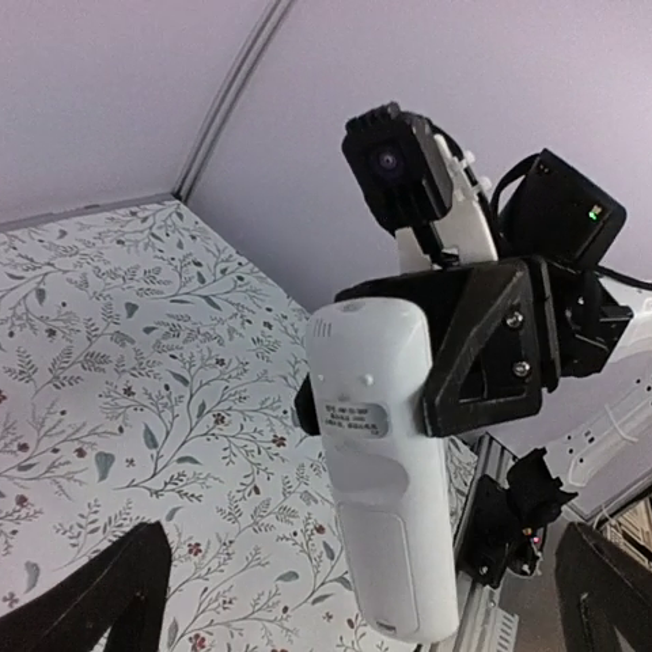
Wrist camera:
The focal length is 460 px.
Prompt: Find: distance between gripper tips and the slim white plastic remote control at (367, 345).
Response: 6.8 cm

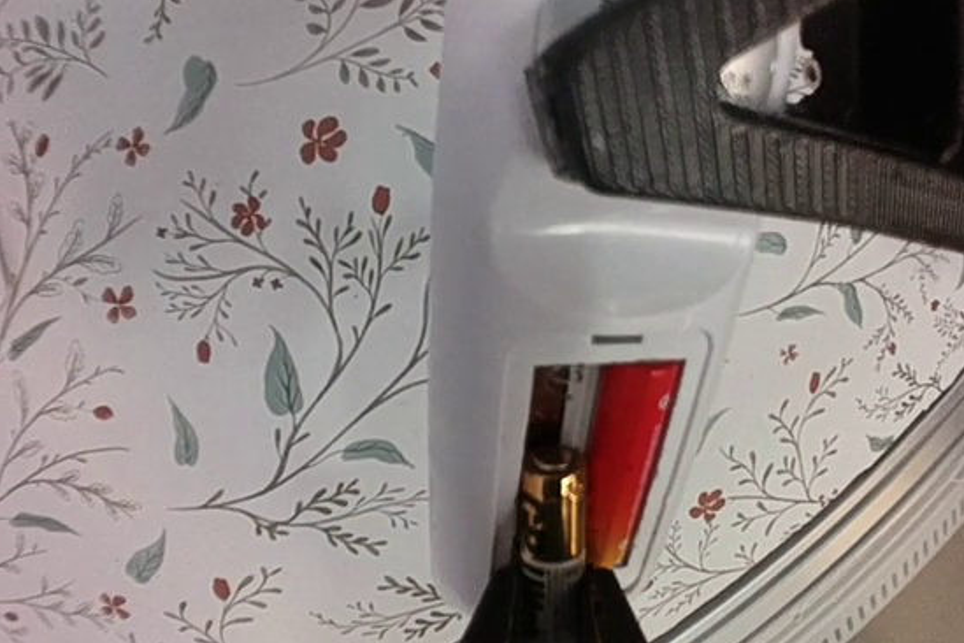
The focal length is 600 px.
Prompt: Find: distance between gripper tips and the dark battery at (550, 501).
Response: 2.4 cm

